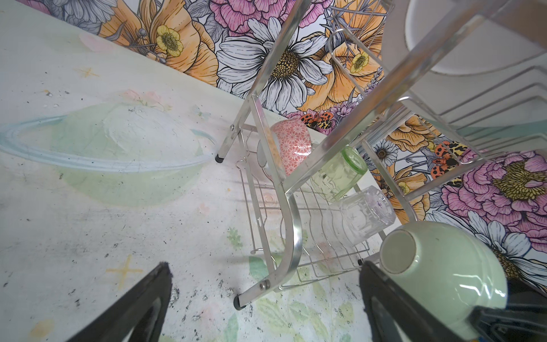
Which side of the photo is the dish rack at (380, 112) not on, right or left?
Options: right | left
left
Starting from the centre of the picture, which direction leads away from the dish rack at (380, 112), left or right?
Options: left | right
left
